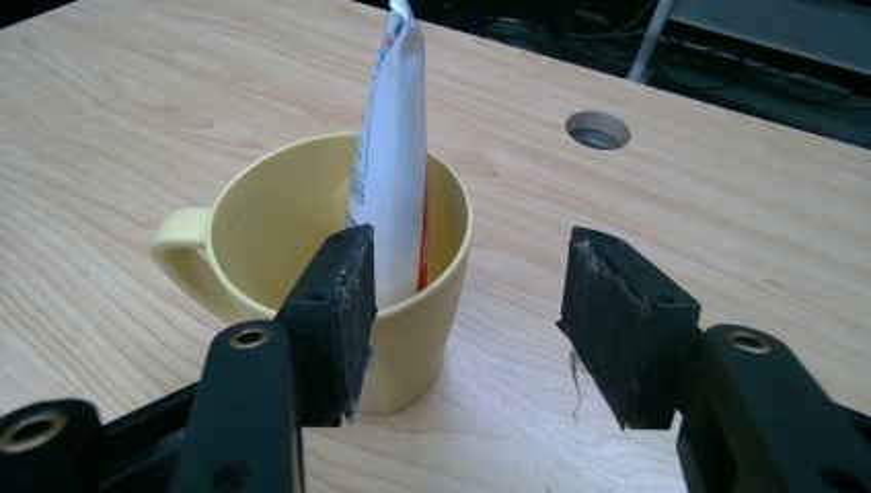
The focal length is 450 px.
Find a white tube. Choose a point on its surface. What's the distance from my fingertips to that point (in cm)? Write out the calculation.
Where the fingertips would meet: pixel (470, 272), depth ≈ 11.2 cm
White tube: pixel (397, 155), depth ≈ 12.8 cm
Forward = object depth - fingertip depth = 12.8 - 11.2 = 1.6 cm
Right of the fingertips ≈ -1.9 cm
Down from the fingertips ≈ -3.3 cm
Distance = √(forward² + right² + down²) = √(1.6² + (-1.9)² + (-3.3)²) = 4.1 cm
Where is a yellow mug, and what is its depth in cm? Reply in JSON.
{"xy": [280, 224], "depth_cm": 18.1}
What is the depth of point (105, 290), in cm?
24.7
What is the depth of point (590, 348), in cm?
9.3
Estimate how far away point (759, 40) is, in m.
1.29
